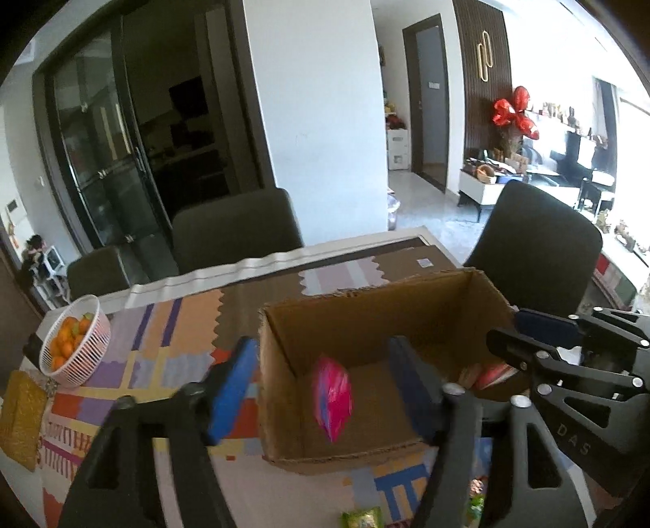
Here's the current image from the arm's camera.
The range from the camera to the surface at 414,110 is 2.58 m.
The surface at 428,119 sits 2.60 m from the camera.
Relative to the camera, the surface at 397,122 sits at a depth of 2.88 m.
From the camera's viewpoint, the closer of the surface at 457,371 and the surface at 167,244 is the surface at 457,371.
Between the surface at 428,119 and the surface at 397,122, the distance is 0.46 m.
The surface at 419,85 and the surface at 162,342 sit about 3.62 m from each other.
